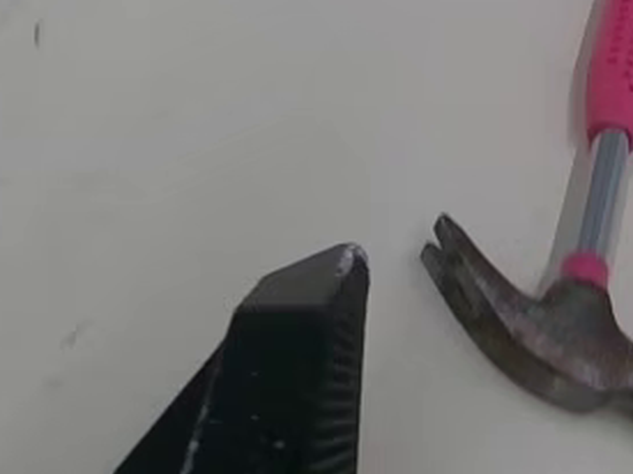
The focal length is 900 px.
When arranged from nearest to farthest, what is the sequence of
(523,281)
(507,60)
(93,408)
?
(93,408) → (523,281) → (507,60)

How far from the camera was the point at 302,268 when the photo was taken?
0.10m

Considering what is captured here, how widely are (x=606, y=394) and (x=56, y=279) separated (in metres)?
0.12

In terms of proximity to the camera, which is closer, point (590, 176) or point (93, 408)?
point (93, 408)

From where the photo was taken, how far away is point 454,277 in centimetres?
20.5

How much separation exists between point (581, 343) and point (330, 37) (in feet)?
0.35

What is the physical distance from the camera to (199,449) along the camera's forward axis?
67 millimetres

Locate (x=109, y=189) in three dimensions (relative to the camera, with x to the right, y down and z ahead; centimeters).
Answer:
(-4.5, -1.0, 20.6)

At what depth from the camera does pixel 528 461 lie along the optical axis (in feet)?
0.62

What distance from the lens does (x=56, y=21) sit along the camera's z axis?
0.23 m

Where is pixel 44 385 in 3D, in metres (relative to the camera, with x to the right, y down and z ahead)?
(-0.051, 0.028, 0.182)

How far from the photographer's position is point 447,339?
201 mm

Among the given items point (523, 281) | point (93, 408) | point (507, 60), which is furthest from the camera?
point (507, 60)

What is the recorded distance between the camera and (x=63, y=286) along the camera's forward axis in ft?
0.63

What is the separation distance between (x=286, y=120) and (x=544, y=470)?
0.10 meters

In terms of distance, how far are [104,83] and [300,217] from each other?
57 mm

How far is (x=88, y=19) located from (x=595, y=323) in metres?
0.14

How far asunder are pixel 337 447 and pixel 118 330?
12.2 cm

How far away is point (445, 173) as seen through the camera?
0.22 metres

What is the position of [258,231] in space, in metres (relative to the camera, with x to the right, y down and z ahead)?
(-0.012, -0.001, 0.208)

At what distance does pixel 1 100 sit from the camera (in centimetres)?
21.4

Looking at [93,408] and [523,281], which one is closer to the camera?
[93,408]
